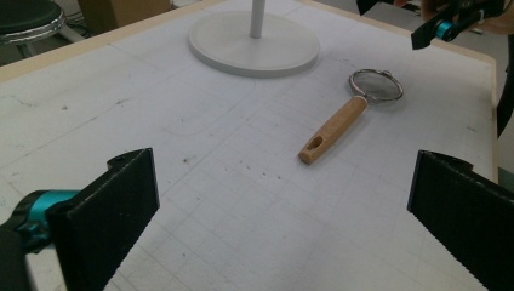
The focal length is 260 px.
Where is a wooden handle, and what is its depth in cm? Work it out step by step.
Location: (340, 123)
Edges: (326, 122), (339, 136)
Size in pixels = sqrt((339 - 326)^2 + (136 - 122)^2) = 19 px
True size: about 2.1 cm
Distance = focal length * true size / size in pixels = 260 * 2.1 / 19 = 28.7 cm
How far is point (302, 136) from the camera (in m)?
0.291
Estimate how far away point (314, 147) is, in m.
0.273
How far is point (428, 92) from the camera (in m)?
0.387
